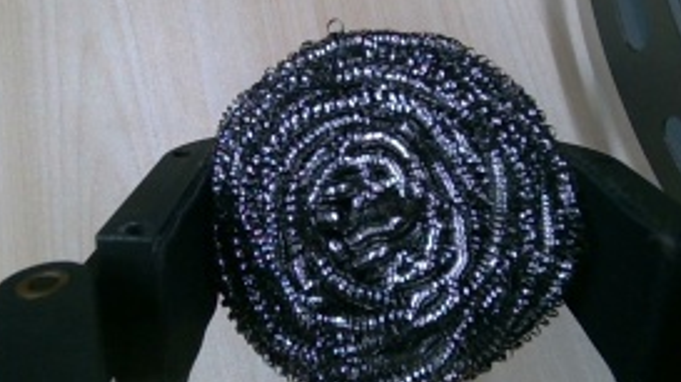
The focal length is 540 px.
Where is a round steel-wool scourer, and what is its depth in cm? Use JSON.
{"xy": [395, 230], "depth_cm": 7.0}
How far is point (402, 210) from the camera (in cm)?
7.1
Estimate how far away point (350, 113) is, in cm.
7.4
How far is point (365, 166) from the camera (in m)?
0.07
